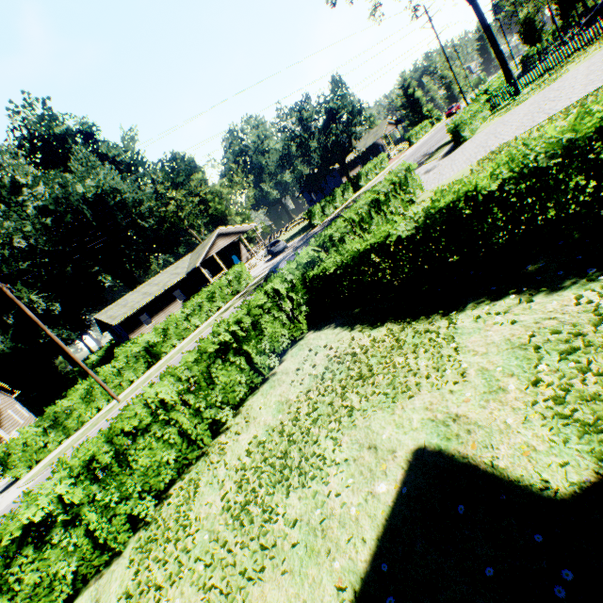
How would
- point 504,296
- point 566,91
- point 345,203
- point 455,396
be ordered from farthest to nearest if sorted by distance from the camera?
1. point 345,203
2. point 566,91
3. point 504,296
4. point 455,396

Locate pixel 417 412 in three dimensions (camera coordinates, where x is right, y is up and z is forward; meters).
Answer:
(1.74, -1.65, 4.50)

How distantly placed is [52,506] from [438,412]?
683 centimetres

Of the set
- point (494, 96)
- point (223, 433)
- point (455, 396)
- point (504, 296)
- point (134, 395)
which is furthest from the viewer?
point (494, 96)

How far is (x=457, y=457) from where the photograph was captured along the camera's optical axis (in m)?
3.53

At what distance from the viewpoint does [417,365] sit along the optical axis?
5.35 metres

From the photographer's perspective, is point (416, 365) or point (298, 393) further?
point (298, 393)

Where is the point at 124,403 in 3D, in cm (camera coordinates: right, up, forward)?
(-1037, -600, 1770)

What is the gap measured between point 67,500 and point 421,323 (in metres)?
7.52

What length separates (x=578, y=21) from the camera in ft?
121

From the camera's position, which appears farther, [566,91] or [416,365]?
[566,91]

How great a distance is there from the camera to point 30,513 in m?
5.18

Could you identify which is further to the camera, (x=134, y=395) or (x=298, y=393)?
(x=134, y=395)

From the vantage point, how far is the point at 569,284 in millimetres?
4520

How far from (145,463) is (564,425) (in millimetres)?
7218

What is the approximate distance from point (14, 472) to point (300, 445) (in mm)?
21118

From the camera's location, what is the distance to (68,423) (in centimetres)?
1895

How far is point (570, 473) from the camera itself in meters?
2.69

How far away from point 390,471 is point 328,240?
859 centimetres

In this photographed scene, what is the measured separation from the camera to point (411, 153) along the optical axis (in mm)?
43469

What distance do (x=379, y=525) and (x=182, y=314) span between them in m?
23.4

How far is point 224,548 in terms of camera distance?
4.63 meters

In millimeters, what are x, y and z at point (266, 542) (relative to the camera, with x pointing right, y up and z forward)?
(-499, -3403, 4262)
